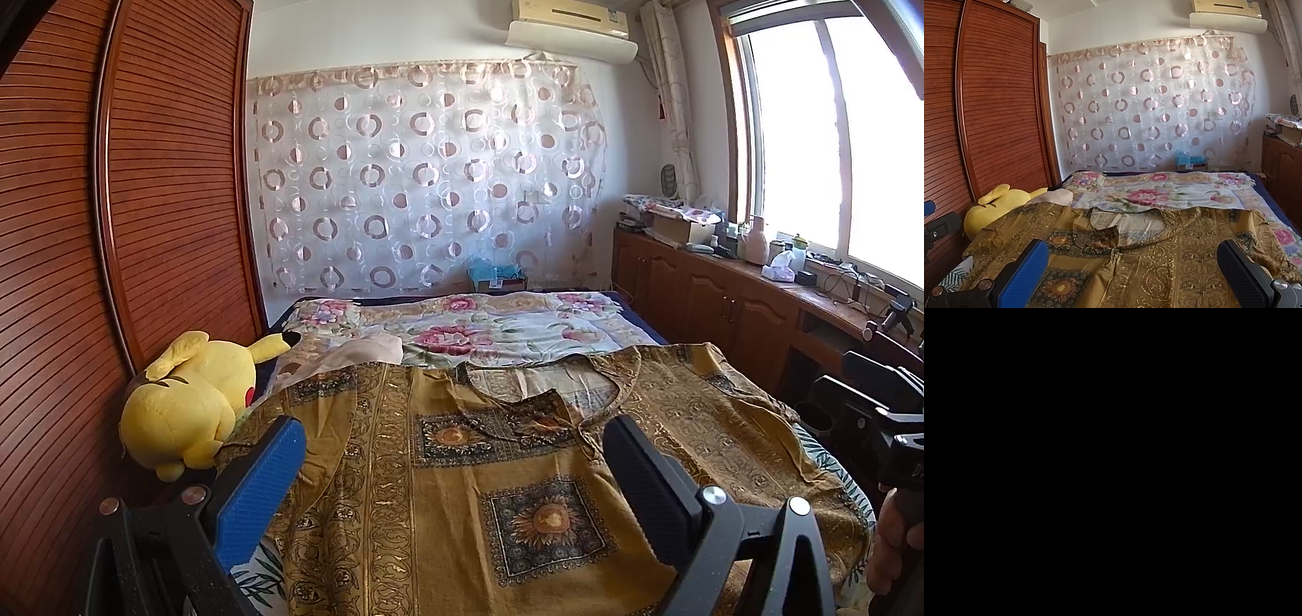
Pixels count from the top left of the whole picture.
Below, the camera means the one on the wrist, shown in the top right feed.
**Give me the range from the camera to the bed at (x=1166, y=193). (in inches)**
47.8 inches or so.

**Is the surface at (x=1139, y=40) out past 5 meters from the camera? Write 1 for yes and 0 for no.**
0

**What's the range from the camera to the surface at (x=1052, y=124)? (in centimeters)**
Looks like 239.8 centimeters.

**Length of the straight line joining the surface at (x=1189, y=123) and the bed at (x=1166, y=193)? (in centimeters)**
Just about 106.6 centimeters.

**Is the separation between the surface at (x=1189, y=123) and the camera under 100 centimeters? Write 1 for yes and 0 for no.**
0

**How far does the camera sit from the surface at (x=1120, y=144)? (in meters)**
Close to 2.235 meters.

